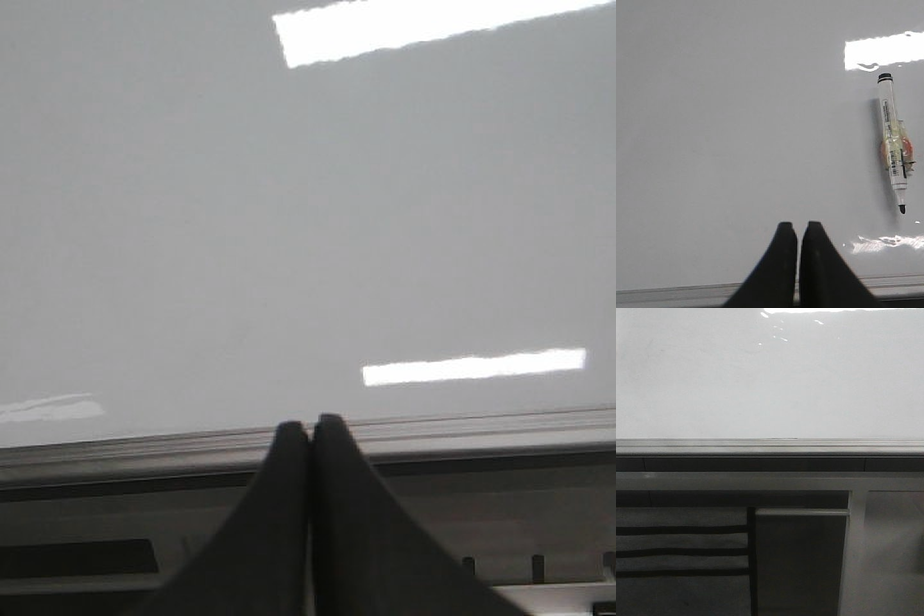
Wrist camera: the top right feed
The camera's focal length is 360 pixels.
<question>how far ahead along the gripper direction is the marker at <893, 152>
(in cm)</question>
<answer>21.4</answer>
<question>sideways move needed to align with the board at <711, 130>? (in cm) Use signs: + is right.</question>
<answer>-8.9</answer>
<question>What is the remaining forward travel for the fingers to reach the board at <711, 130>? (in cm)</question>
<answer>27.1</answer>
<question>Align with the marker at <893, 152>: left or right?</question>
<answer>right</answer>
